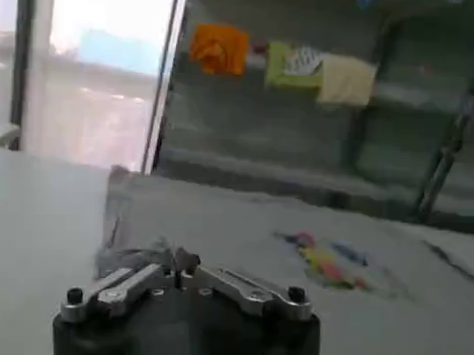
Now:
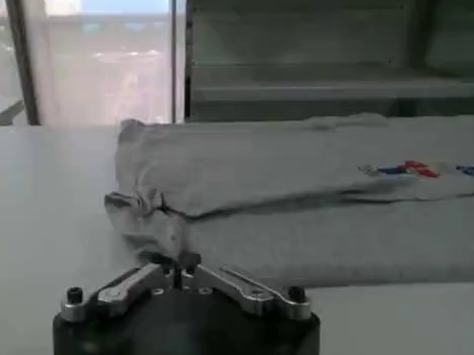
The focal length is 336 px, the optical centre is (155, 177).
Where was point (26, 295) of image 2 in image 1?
[17, 268]
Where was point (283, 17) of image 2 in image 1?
[250, 103]
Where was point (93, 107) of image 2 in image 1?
[73, 141]
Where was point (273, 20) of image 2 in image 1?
[243, 103]
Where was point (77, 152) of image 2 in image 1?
[60, 182]
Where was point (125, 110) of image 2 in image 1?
[101, 150]
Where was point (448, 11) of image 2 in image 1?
[375, 129]
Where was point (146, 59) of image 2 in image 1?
[130, 109]
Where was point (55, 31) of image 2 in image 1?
[54, 68]
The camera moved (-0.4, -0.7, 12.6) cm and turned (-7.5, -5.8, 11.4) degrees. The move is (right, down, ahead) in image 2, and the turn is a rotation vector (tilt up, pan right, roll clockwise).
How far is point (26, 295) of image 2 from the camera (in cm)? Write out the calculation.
Same point in image 1: (17, 268)
Lens distortion: small
With the camera's turn undone = (17, 268) rotated by (7.5, 5.8, -11.4) degrees = (74, 241)
Disparity in y = 241 - 295 = -54 px
Pixels from centre = 241 - 177 = 64 px
Depth = (focal length × move down - pixels from centre × move ahead) / disparity = (336 × (-0.7) - 64 × 12.6) / (-54) = (-235.2 - 806.4) / (-54) = -1041.6 / (-54) = 19.3 cm
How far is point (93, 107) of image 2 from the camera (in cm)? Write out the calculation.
Same point in image 1: (73, 141)
Lens distortion: small
With the camera's turn undone = (73, 141) rotated by (7.5, 5.8, -11.4) degrees = (97, 111)
Disparity in x = 97 - 93 = 4 px, too small to triangulate
Estimated depth ≈ 164.1 cm
